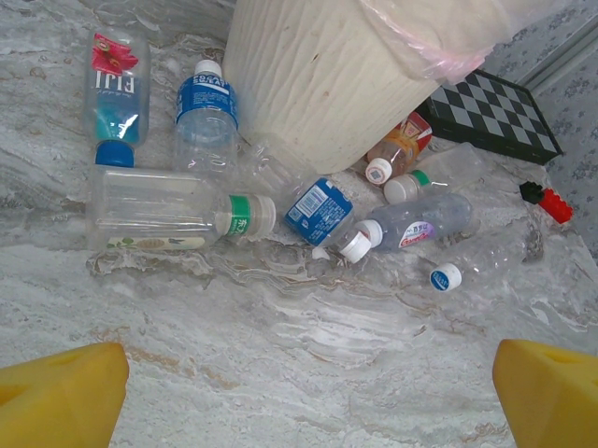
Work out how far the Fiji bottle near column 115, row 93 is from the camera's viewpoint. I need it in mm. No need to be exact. About 325 millimetres.
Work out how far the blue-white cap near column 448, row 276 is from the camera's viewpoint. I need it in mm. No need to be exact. About 417 millimetres.
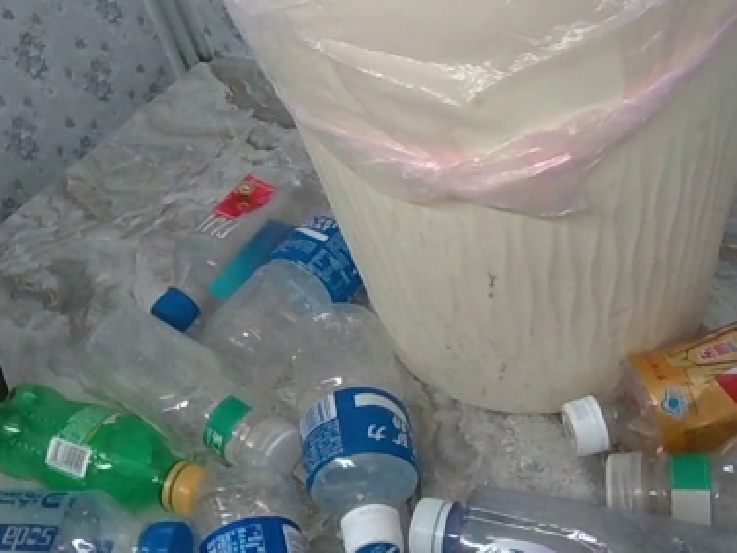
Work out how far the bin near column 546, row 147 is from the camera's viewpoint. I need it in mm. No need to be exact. About 302 millimetres.
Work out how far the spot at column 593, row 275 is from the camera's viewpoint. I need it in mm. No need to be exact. About 368 millimetres.
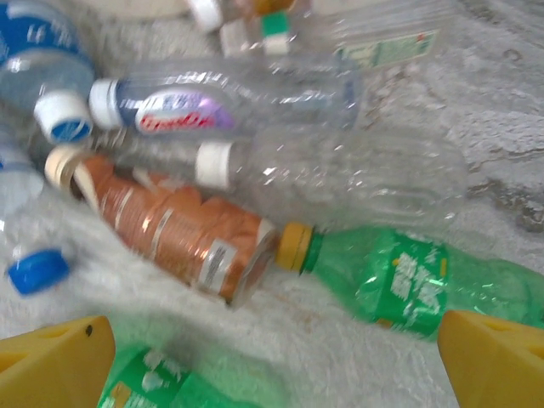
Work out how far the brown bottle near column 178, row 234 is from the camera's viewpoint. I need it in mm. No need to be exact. About 180 millimetres.
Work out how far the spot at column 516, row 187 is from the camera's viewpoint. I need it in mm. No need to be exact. About 250 millimetres.
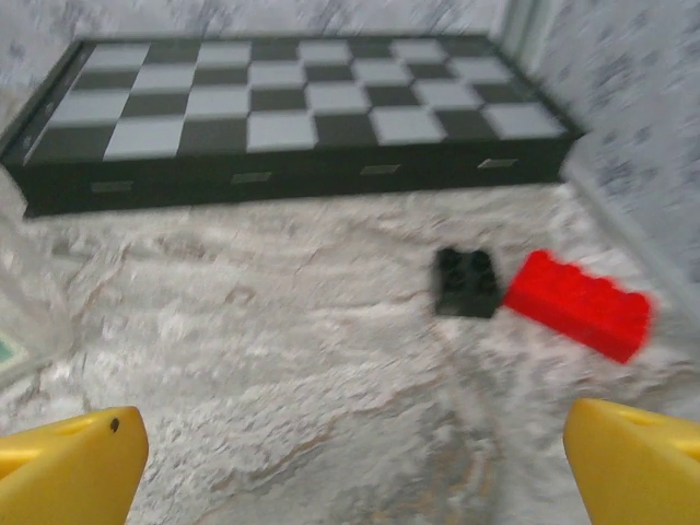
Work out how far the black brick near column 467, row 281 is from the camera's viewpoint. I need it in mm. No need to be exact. About 216 millimetres.
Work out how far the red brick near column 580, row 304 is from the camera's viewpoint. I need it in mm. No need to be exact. About 205 millimetres.
